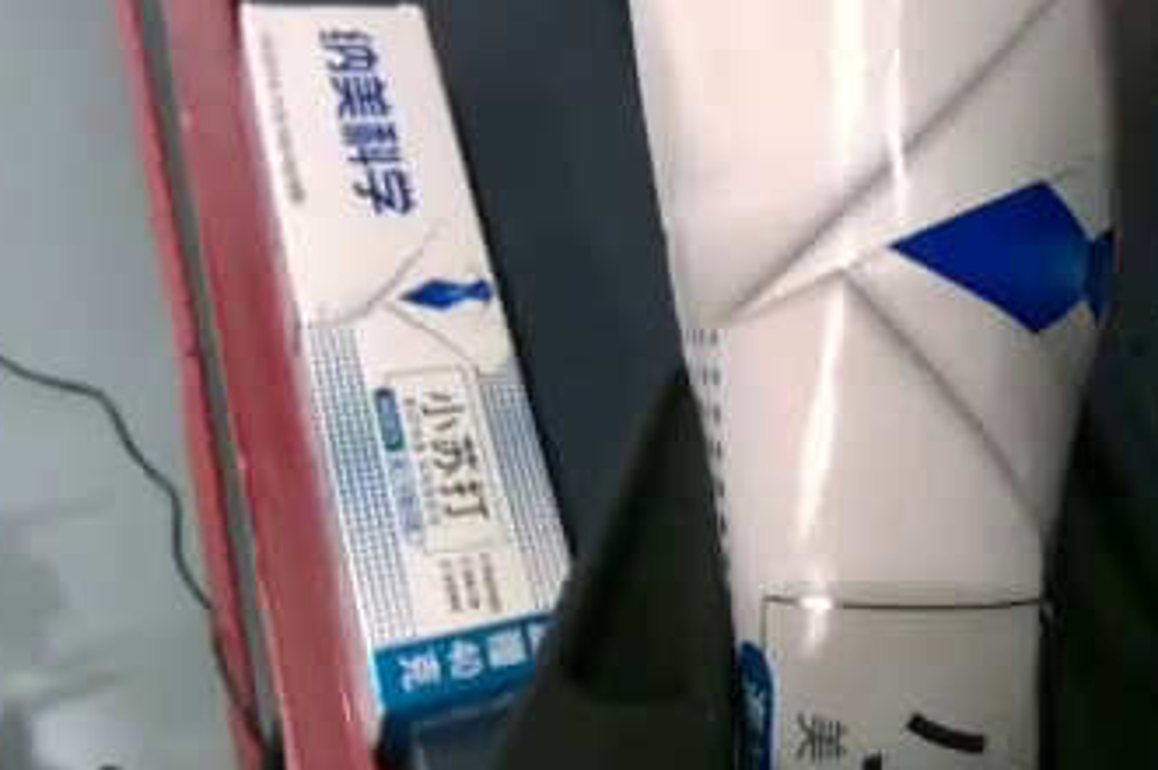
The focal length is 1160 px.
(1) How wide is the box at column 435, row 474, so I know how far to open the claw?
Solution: About 2.2 inches
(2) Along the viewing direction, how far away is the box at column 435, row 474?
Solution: About 12.2 inches
